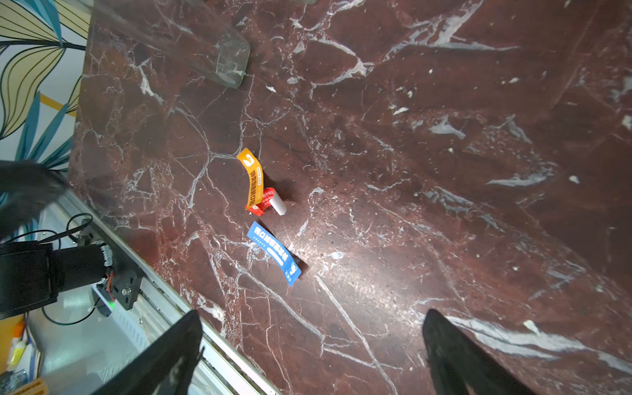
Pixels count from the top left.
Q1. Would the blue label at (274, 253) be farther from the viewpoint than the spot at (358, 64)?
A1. Yes.

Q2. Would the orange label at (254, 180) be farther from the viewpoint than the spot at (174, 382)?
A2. Yes.

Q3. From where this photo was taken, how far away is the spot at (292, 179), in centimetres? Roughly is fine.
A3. About 25 centimetres.

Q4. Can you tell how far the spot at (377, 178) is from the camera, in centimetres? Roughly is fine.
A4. About 21 centimetres.

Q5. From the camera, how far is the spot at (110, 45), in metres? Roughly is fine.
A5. About 0.40 metres.

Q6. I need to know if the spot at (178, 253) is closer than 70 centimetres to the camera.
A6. Yes.

